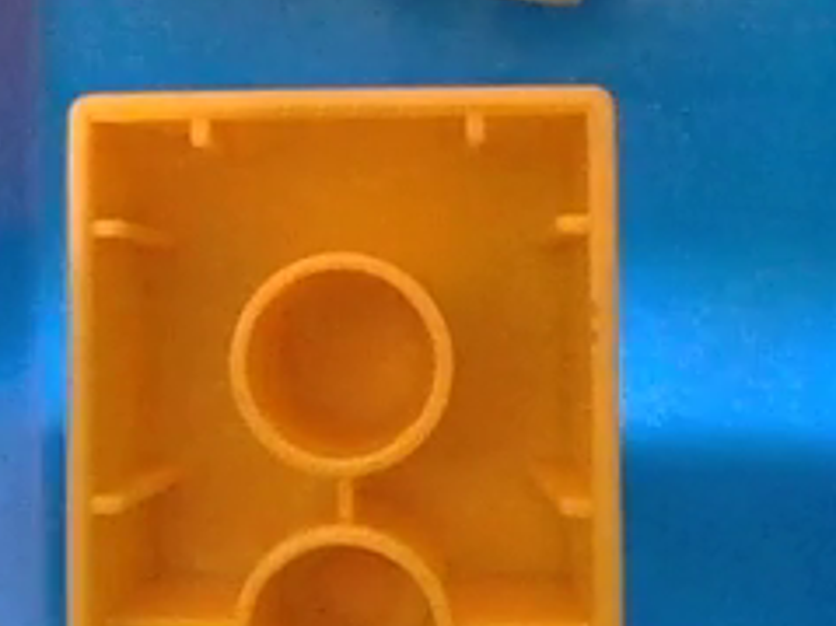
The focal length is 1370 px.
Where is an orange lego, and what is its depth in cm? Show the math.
Position in the image: (348, 501)
Opposite edges: (75, 564), (617, 564)
Apparent size = 617 - 75 = 542 px
True size ≈ 3.2 cm
Distance from the camera = focal length × true size / apparent size = 1370 × 3.2 / 542 = 8.1 cm
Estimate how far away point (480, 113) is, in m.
0.083
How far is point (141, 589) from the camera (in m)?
0.087
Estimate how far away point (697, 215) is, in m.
0.138
